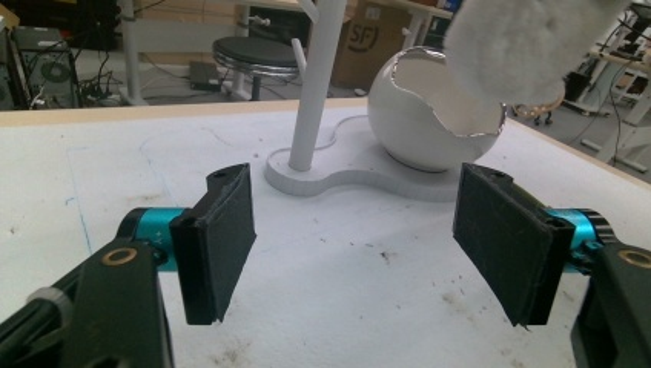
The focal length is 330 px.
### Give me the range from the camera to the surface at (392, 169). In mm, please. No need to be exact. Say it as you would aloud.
Three hundred twenty-six millimetres

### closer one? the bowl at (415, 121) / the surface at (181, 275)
The surface at (181, 275)

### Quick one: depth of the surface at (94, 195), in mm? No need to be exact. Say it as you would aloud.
Two hundred twenty-seven millimetres

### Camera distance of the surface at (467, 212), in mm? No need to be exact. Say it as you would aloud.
One hundred eleven millimetres

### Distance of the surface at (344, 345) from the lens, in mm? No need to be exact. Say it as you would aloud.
One hundred seventy-four millimetres

